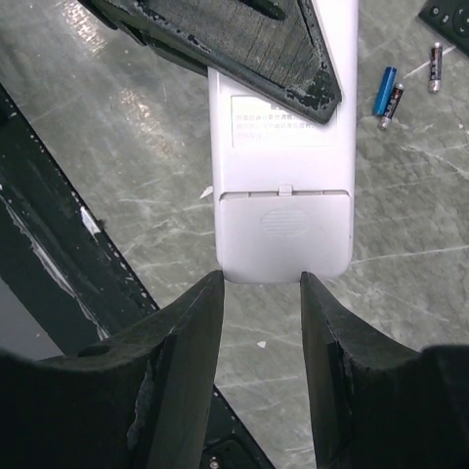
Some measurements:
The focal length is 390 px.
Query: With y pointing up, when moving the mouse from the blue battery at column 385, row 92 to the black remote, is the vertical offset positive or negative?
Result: positive
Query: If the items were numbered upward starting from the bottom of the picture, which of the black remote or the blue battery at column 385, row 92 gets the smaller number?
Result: the blue battery
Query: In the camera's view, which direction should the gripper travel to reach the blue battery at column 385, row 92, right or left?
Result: right
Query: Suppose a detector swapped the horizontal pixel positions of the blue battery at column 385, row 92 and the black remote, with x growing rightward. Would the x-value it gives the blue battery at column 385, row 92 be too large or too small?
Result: too large
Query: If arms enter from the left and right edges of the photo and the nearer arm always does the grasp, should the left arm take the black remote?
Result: no
